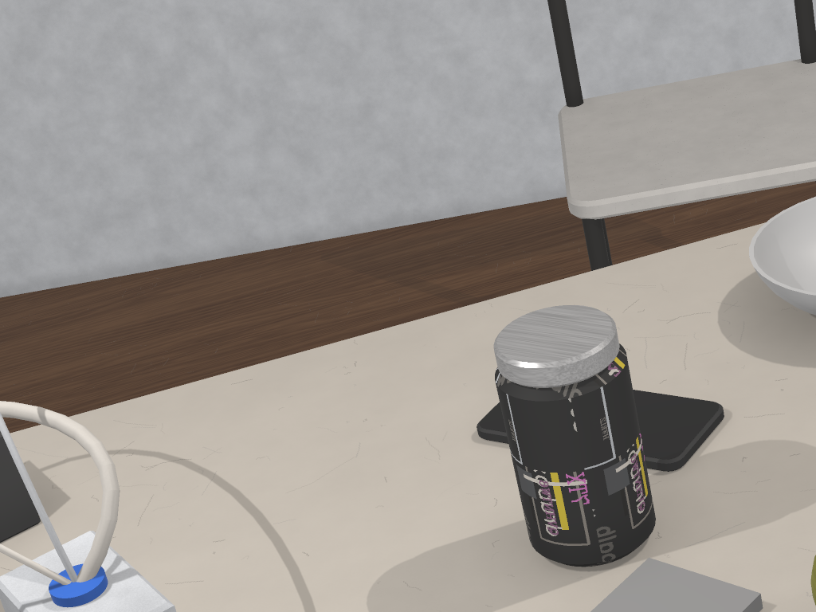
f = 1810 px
* **farther from camera (pixel 642,539 vs pixel 272,89):** Pixel 272,89
* **front-most of pixel 103,24, the jar near 574,435:** The jar near 574,435
* **pixel 810,276 range from camera:** 121 cm
* **measured depth of pixel 646,479:** 98 cm
* **pixel 389,237 vs pixel 117,581 nearer:** Pixel 117,581
* **Distance (the jar near 574,435, pixel 810,276):** 34 cm
* **pixel 103,24 → pixel 389,237 length:** 72 cm
* **pixel 272,89–pixel 642,539 distance:** 279 cm
